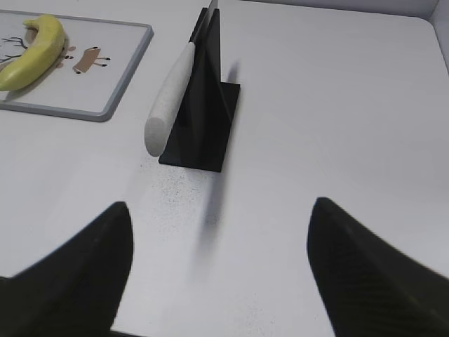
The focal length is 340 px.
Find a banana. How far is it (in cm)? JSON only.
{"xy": [19, 74], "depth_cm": 47.3}
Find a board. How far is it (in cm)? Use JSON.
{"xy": [85, 84], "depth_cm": 50.4}
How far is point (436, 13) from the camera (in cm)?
59.7
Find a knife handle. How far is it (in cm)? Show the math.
Location: (159, 123)
Opposite edges: (157, 93), (181, 102)
Apparent size = sqrt((181 - 157)**2 + (102 - 93)**2) = 26 px
Actual size ~ 2.2 cm
Depth = focal length * actual size / apparent size = 340 * 2.2 / 26 = 28.8 cm
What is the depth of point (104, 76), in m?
0.514
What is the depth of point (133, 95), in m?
0.497
